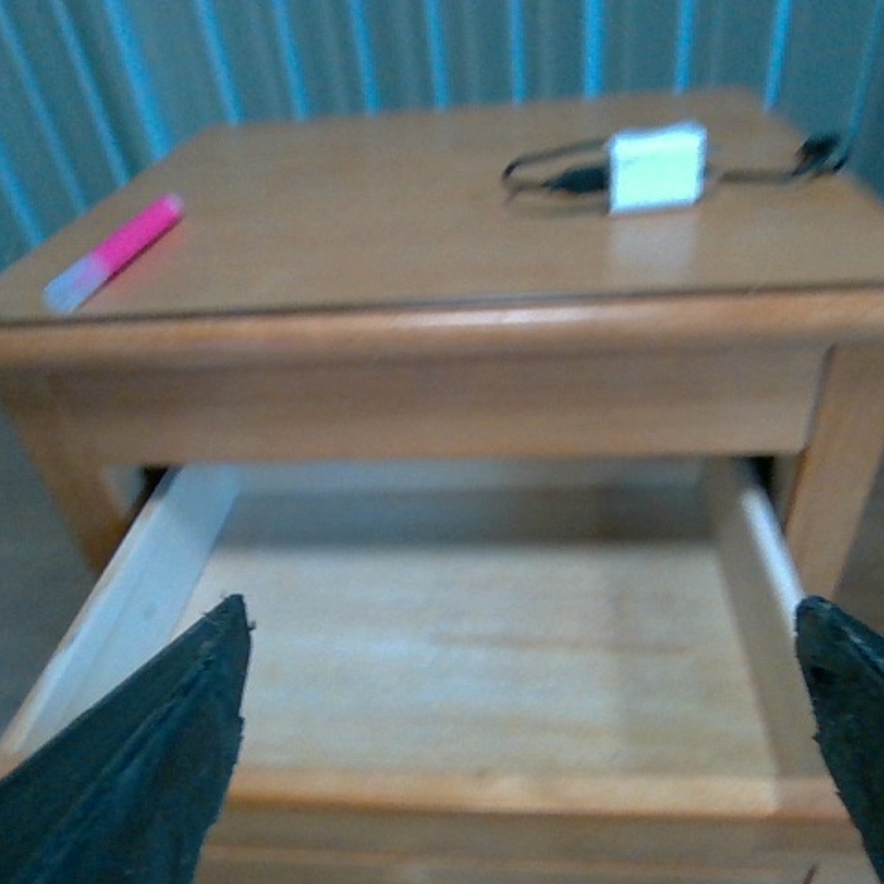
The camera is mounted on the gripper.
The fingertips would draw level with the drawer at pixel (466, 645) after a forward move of 23.2cm.
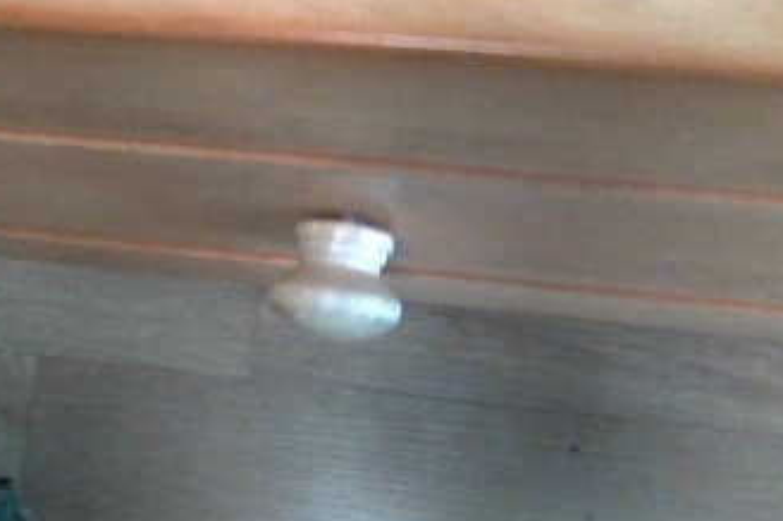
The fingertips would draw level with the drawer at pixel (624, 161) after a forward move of 4.6cm.
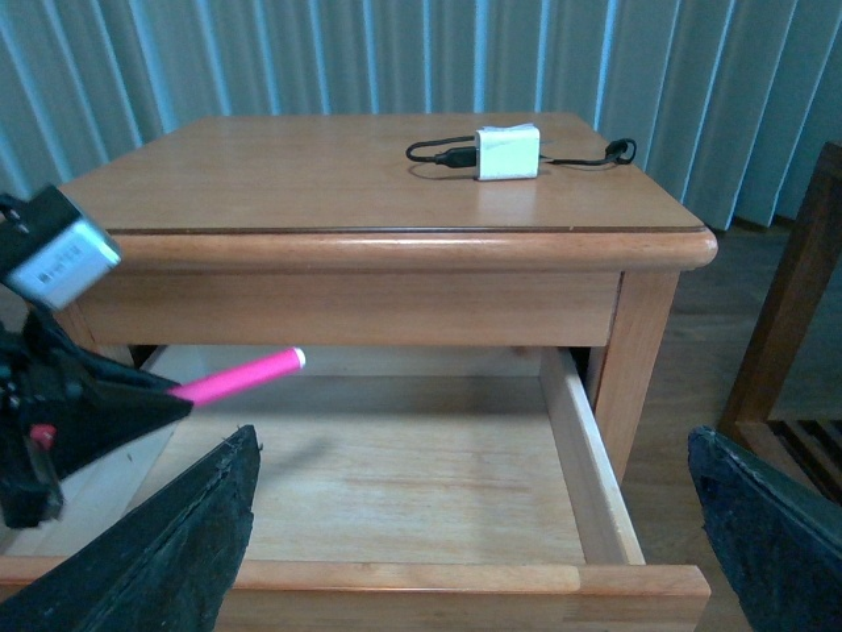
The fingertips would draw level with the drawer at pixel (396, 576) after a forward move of 6.8cm.
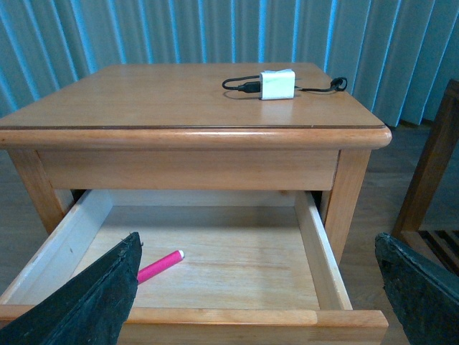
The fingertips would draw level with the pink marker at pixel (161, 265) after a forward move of 20.8cm.
